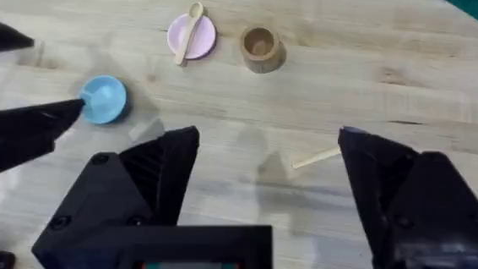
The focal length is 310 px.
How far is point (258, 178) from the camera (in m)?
0.464
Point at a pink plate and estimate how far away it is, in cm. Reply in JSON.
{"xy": [204, 36], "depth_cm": 50.4}
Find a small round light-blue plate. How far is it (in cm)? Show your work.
Location: (103, 92)
Opposite edges: (99, 76), (108, 123)
Span in the image = sqrt((108 - 99)^2 + (123 - 76)^2) = 48 px
True span ≈ 7.9 cm
Depth = focal length * true span / span in the image = 310 * 7.9 / 48 = 51.0 cm
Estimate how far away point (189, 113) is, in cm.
48.9
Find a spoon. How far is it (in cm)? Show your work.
Location: (197, 8)
Opposite edges: (178, 65), (199, 2)
Span in the image = sqrt((199 - 178)^2 + (65 - 2)^2) = 66 px
True span ≈ 11.3 cm
Depth = focal length * true span / span in the image = 310 * 11.3 / 66 = 53.1 cm
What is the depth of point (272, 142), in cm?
47.3
